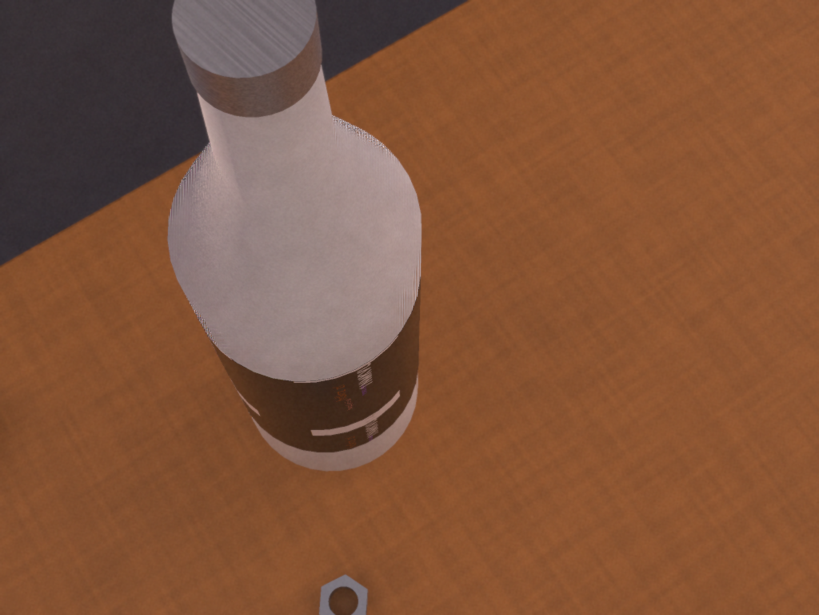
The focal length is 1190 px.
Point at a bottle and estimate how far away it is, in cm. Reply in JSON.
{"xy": [296, 239], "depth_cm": 31.1}
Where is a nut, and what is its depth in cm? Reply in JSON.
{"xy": [339, 585], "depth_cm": 49.4}
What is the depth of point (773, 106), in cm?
57.7
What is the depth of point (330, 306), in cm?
33.3
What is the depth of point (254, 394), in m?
0.415
